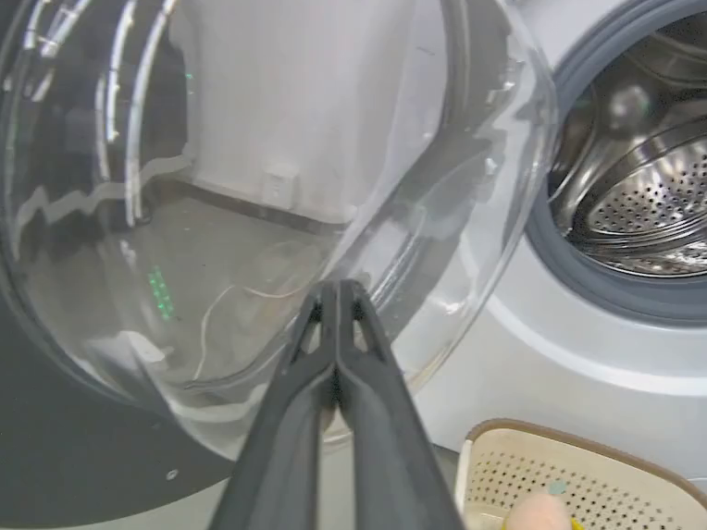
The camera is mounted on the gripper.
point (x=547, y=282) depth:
510 mm
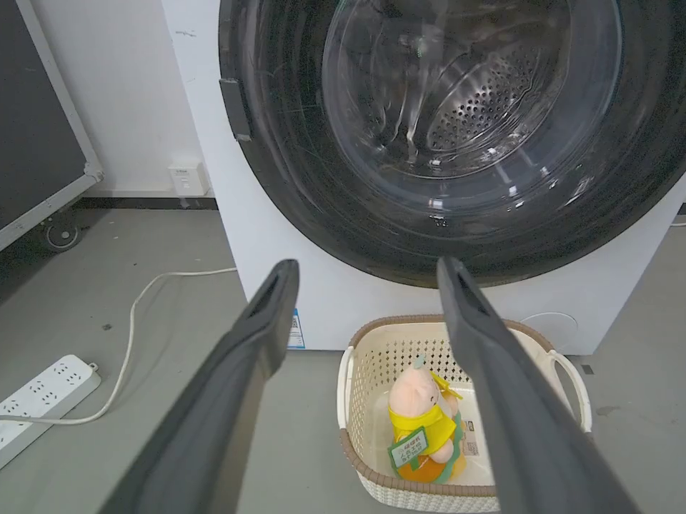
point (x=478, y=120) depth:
413 mm
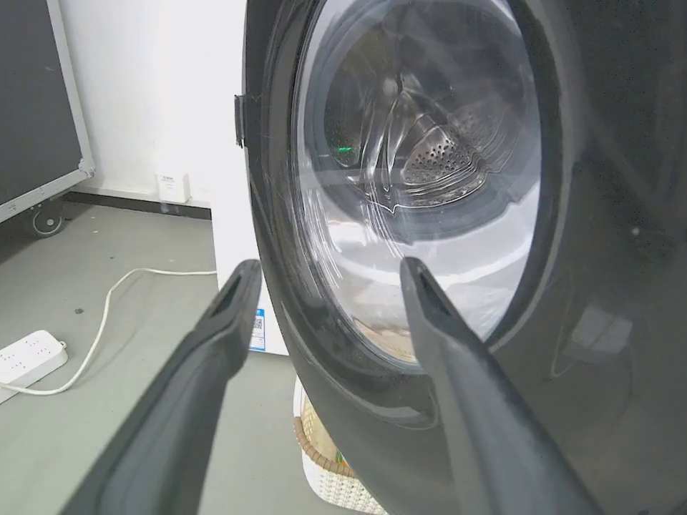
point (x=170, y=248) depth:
1017 mm
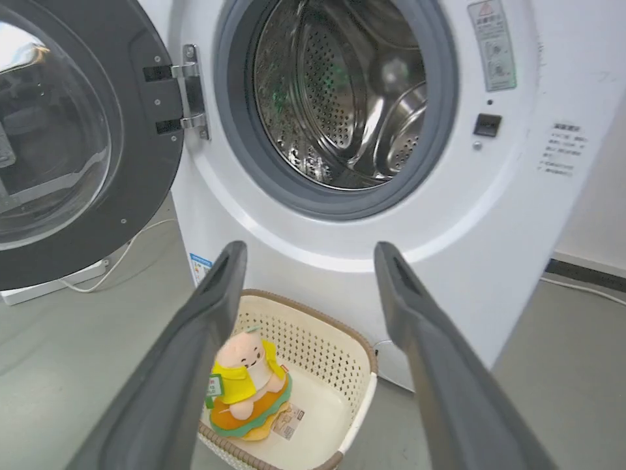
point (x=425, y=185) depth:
390 mm
